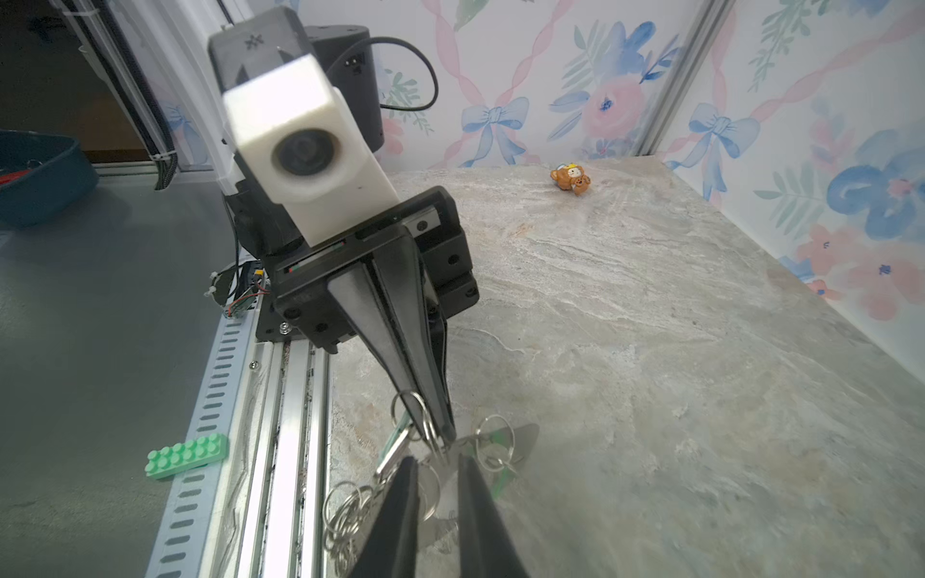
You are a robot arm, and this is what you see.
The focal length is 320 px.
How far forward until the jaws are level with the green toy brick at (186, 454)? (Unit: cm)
Around 13.8 centimeters
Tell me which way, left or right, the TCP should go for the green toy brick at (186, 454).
Left
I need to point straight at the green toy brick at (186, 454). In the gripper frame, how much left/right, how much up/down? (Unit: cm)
Left: 23.7 centimeters / down: 17.2 centimeters
